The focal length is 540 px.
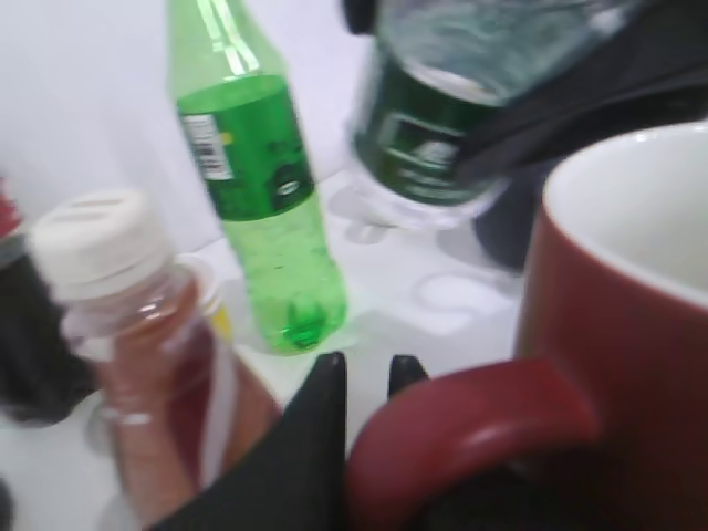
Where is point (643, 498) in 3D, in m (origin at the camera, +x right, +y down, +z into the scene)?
(0.041, 0.036, 0.077)

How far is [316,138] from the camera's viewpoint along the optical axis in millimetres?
536

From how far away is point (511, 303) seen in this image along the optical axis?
31.9 centimetres

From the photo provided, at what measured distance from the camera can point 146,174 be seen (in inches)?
17.04

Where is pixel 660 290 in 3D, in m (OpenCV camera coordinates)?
(0.037, 0.005, 0.066)

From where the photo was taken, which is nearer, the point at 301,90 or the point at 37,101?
the point at 37,101

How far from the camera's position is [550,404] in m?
0.075

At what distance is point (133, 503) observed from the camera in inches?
6.38

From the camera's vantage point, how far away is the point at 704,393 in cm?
6.5

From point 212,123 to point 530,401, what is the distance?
214 millimetres

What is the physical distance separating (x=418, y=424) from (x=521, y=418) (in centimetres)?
1.4

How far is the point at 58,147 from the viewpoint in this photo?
15.12 inches

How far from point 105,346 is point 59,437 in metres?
0.208

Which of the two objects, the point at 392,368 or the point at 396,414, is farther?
the point at 392,368

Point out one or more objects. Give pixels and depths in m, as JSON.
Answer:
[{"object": "handle", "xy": [470, 425], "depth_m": 0.070}, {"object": "green soda bottle", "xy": [252, 178], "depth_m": 0.266}]

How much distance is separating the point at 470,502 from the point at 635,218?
3.15 inches

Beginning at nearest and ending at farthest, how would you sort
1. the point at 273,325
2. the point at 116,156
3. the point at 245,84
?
1. the point at 245,84
2. the point at 273,325
3. the point at 116,156

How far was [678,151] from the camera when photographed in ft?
0.375
